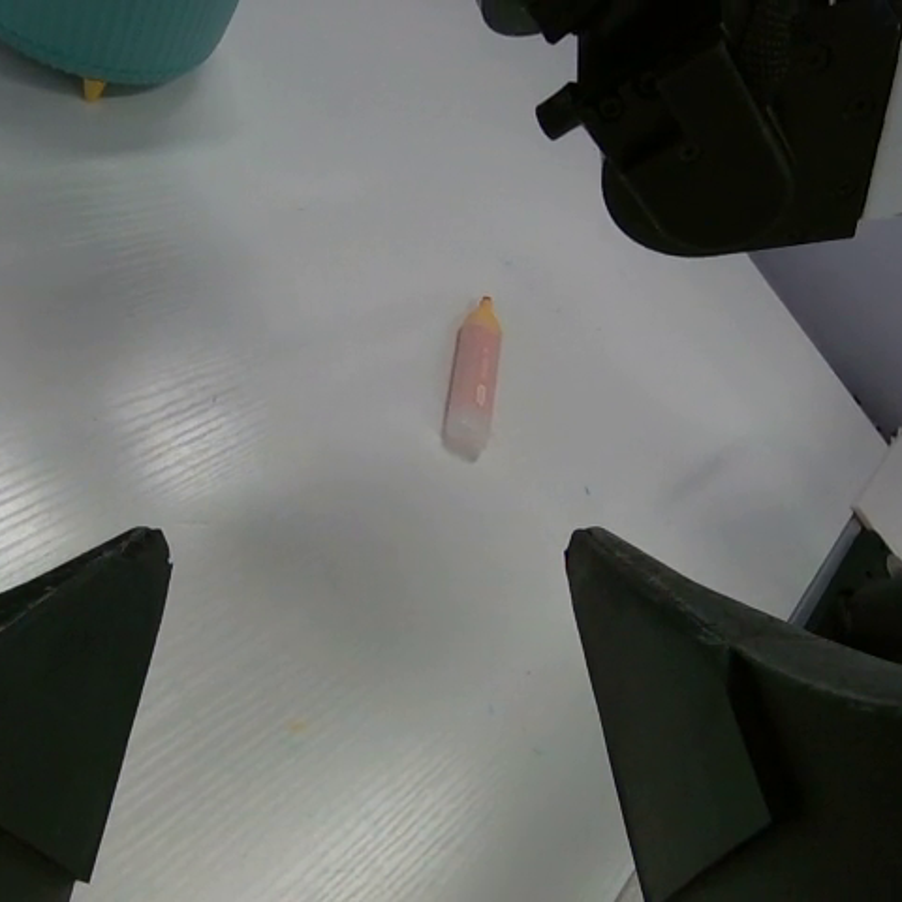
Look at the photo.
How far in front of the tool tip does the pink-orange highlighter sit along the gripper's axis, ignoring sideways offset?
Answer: 21.5 cm
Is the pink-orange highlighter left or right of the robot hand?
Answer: right
